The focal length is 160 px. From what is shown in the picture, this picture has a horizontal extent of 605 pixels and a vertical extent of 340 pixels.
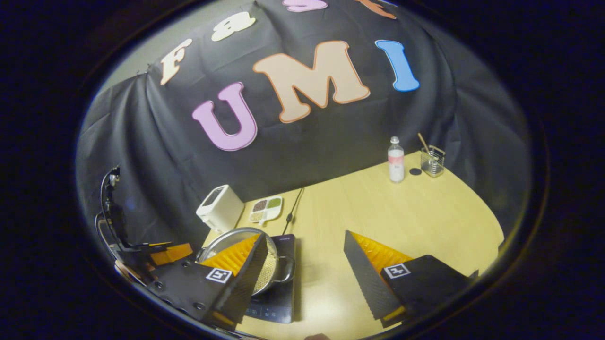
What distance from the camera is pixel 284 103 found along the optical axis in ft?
1.740

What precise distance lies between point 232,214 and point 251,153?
35.4cm

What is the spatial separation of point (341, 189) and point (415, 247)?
0.435m

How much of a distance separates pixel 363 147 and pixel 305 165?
0.939ft

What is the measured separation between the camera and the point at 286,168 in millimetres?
708

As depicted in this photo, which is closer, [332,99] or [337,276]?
[337,276]

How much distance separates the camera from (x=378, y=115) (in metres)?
0.555

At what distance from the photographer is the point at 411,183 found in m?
0.513

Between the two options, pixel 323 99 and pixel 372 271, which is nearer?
pixel 372 271

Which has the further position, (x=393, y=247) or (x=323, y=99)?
(x=323, y=99)

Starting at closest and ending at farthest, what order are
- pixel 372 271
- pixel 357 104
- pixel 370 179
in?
pixel 372 271 → pixel 357 104 → pixel 370 179

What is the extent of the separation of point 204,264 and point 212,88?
2.248ft

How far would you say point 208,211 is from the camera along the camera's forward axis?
1.799 feet

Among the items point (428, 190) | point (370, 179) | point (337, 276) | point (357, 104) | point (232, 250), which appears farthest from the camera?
point (370, 179)

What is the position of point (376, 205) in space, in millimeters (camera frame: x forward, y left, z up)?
(498, -270, -132)

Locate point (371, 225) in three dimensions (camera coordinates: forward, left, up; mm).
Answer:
(431, -224, -191)

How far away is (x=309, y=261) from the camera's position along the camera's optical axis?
385mm

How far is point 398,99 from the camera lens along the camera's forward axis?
500mm

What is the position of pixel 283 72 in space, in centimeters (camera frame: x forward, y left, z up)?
(45.7, 7.5, 44.5)

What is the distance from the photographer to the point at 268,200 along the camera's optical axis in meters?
0.749

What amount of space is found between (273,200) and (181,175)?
548 millimetres

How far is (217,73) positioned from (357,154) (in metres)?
0.758

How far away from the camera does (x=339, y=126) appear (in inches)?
23.38
